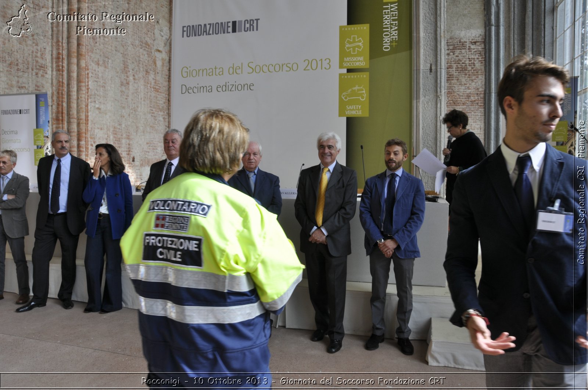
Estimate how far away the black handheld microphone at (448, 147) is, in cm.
521.5
